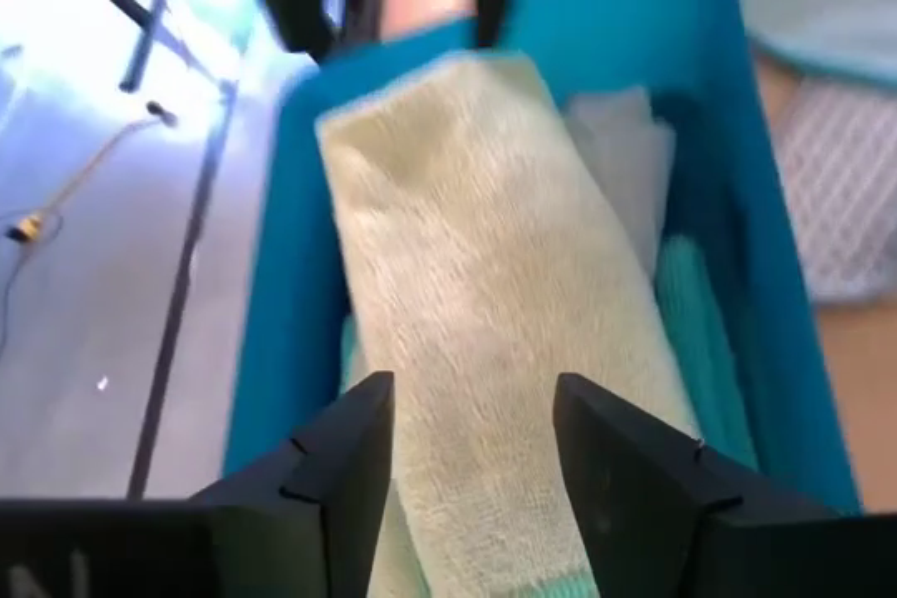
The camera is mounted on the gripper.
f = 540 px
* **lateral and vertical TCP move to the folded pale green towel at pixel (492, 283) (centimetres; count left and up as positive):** [-1, +0]
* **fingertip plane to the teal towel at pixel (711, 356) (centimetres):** 6
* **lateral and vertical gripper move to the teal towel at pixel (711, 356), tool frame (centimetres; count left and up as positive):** [-8, -2]
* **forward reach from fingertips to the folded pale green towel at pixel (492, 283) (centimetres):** 7
